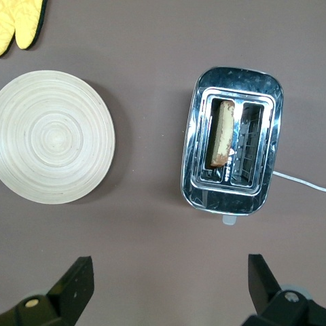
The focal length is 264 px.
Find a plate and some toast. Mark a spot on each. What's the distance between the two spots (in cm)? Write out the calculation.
Plate: at (50, 136), depth ≈ 61.7 cm
Toast: at (223, 132), depth ≈ 40.0 cm
Difference across the image ≈ 37.9 cm
Depth difference = 61.7 - 40.0 = 21.7 cm
Straight-line distance = √(difference across the image² + depth difference²) = √(37.9² + 21.7²) = 43.7 cm
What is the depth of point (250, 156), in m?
0.49
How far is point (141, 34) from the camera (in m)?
0.60
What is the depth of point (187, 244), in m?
0.64
